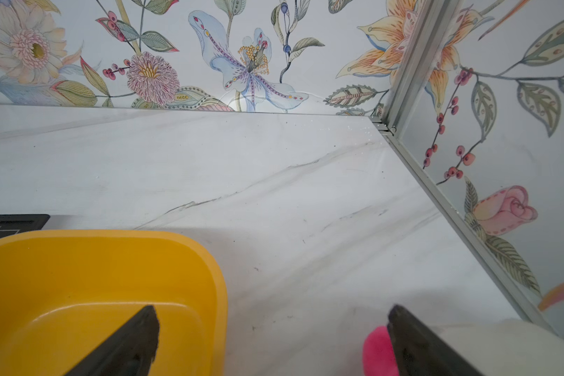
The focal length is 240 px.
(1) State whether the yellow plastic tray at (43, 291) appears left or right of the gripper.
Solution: Left.
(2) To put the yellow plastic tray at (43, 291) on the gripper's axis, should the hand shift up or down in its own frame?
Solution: Down.
